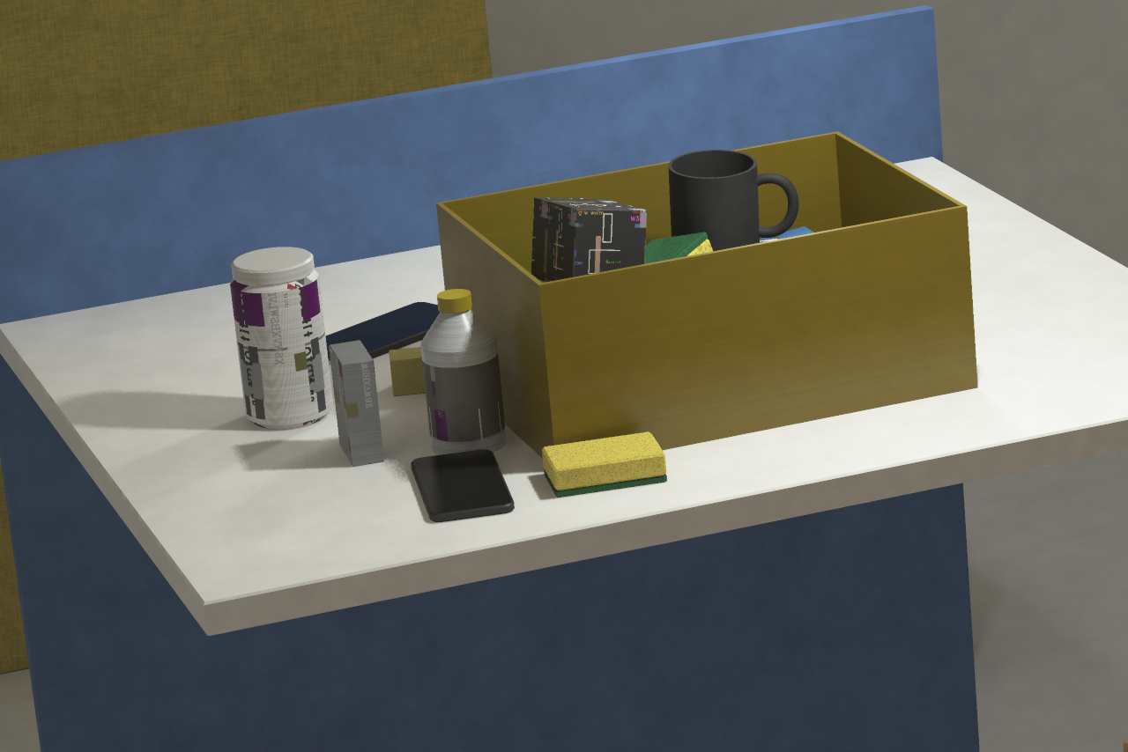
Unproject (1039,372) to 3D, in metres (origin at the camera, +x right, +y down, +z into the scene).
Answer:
(0.429, -0.004, 3.822)

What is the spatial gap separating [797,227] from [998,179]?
2.83 metres

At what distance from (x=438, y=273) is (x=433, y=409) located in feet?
1.82

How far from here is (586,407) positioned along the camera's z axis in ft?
12.06

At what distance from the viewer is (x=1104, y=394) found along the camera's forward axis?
3747mm

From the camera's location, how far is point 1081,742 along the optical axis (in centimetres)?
522.3

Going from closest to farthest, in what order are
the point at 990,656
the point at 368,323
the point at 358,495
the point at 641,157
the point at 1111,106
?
the point at 358,495
the point at 368,323
the point at 641,157
the point at 990,656
the point at 1111,106

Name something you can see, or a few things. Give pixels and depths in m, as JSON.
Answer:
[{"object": "bottle", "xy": [462, 379], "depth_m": 3.715}, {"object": "mug", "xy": [723, 198], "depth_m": 3.812}]

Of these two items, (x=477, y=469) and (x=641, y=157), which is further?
(x=641, y=157)

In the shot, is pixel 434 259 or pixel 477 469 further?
pixel 434 259

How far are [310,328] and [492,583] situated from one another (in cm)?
72.9

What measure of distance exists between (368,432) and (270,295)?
6.71 inches

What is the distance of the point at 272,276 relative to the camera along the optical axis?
3.81 metres

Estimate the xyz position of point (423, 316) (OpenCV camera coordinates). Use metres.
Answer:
(-0.136, -0.058, 4.116)

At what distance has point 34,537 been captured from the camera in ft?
14.17

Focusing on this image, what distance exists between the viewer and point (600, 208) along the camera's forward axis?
3692 mm

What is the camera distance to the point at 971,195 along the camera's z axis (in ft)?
14.34

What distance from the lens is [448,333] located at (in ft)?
12.18
